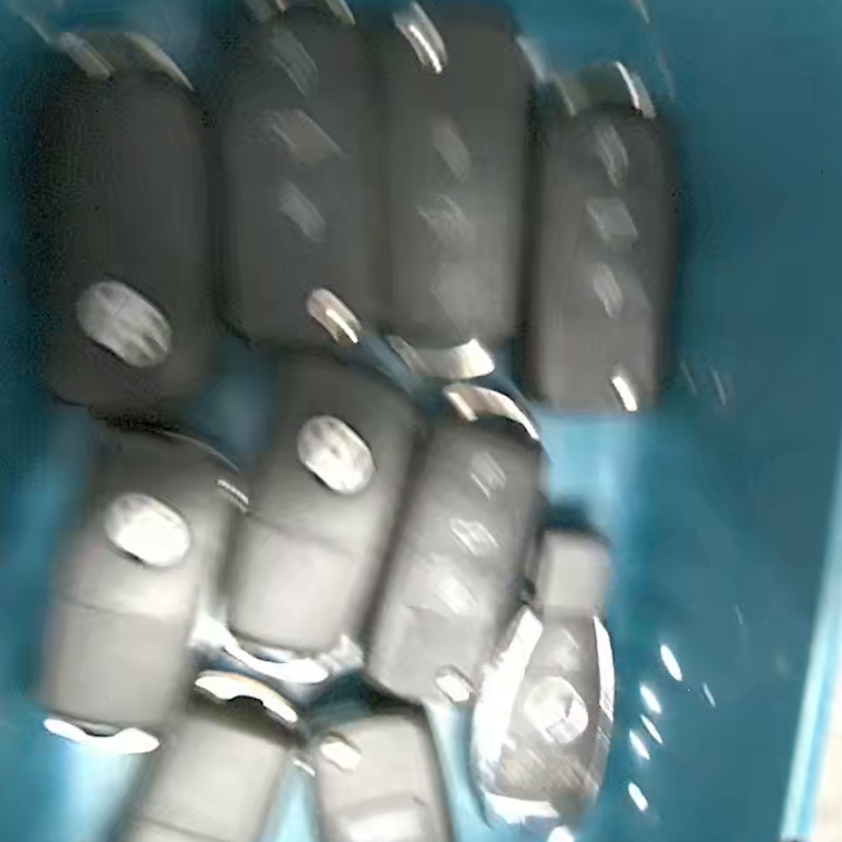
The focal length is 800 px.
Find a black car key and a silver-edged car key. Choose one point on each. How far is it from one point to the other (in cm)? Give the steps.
Black car key: pixel (381, 800), depth ≈ 17.9 cm
Silver-edged car key: pixel (333, 468), depth ≈ 16.9 cm
Difference across the image ≈ 7.0 cm
Depth difference = 17.9 − 16.9 = 1.0 cm
Total distance = √(difference across the image² + depth difference²) = √(7.0² + 1.0²) = 7.1 cm
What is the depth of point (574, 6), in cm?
16.1
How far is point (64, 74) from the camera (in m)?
0.149
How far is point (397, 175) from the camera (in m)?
0.163
